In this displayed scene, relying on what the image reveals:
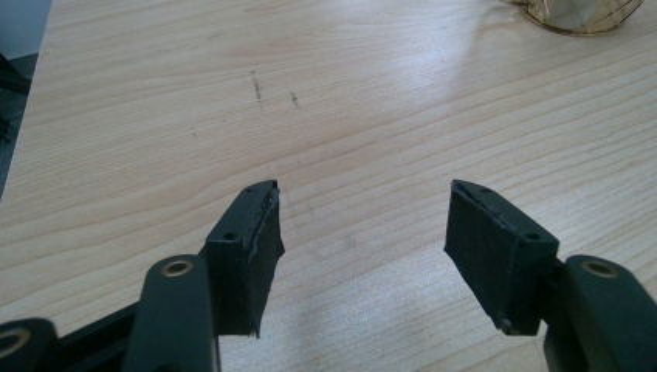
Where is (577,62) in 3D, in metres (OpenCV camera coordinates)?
(0.157, -0.077, 0.208)

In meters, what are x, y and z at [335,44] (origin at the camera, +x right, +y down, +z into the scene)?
(0.006, -0.099, 0.236)

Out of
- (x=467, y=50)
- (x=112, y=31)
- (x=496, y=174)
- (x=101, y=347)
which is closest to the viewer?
(x=101, y=347)

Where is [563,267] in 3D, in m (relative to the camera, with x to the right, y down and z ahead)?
(0.049, 0.017, 0.069)

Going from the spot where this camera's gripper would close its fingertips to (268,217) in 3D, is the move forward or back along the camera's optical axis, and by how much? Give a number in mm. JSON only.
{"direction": "back", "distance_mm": 25}

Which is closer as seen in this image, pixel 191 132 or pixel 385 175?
pixel 385 175

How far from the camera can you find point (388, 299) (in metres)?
0.137

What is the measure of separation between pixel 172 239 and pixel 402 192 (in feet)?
0.369

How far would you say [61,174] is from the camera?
0.611 ft

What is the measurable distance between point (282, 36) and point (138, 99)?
10.9 centimetres

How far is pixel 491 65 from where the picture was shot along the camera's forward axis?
212 millimetres

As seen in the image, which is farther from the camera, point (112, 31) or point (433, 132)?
point (112, 31)

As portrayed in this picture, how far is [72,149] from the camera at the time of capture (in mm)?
196

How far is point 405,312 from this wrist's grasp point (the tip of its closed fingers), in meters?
0.053

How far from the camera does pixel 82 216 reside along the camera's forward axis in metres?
0.170

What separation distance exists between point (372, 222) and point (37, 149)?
0.661ft

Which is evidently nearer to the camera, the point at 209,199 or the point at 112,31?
the point at 209,199

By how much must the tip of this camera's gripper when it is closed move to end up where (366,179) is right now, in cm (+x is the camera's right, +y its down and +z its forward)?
(0.9, -1.0, 5.8)

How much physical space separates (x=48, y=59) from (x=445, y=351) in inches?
12.69

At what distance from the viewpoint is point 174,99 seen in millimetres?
215

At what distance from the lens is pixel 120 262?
0.154m

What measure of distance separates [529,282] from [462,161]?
0.355 feet

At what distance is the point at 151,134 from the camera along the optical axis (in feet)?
0.653

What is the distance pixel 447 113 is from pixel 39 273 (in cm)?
22.1

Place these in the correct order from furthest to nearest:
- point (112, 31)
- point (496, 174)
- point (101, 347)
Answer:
point (112, 31) > point (496, 174) > point (101, 347)

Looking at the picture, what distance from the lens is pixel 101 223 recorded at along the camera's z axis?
16.7cm

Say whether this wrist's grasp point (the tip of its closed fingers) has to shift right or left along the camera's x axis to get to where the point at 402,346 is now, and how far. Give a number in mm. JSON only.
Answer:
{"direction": "right", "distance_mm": 18}
